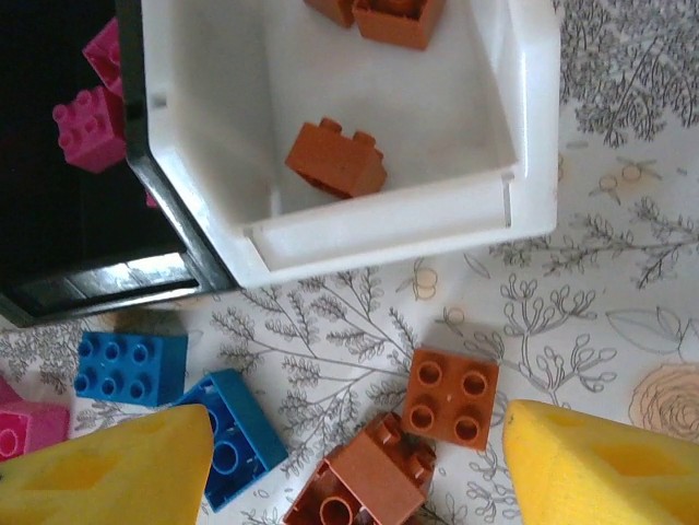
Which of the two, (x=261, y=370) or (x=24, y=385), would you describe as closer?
(x=261, y=370)

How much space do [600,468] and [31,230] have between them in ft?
0.807

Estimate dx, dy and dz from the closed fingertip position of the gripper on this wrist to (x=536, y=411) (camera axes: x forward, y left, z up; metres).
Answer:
(-0.011, -0.035, 0.007)

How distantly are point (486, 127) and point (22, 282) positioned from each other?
21.5 centimetres

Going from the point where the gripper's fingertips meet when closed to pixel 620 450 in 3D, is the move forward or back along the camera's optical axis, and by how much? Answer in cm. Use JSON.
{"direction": "back", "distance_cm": 2.3}

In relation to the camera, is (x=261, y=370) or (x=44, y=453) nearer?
(x=44, y=453)

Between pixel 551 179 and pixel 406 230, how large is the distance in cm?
4.9

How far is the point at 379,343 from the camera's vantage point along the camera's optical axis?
18.6cm

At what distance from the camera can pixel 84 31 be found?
243mm

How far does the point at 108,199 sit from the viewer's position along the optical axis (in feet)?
0.763

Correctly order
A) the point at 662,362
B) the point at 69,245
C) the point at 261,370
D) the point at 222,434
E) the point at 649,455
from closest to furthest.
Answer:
the point at 649,455
the point at 662,362
the point at 222,434
the point at 261,370
the point at 69,245

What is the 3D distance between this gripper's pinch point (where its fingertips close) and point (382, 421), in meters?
0.070

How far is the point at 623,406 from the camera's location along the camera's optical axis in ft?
0.518

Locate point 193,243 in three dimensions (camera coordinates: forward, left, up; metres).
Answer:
(0.160, 0.060, 0.007)

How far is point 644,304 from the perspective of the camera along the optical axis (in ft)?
0.525

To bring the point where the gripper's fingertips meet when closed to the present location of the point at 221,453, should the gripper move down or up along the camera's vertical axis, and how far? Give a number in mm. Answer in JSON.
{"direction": "down", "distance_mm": 45}

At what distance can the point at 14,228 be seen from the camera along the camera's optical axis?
19.9 centimetres

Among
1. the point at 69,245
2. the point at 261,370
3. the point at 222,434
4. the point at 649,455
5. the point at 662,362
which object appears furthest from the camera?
the point at 69,245

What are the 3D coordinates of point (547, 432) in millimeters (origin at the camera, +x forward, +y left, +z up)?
(74, -34, -30)

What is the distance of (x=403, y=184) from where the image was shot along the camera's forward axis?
18.9cm

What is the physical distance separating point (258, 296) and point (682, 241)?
17.7 centimetres

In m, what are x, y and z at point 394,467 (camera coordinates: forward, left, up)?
(0.148, -0.015, -0.071)

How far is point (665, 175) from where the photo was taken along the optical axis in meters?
0.163

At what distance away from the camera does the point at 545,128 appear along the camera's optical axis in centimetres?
12.0

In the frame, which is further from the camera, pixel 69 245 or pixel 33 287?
pixel 69 245

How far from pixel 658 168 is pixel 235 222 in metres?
0.163
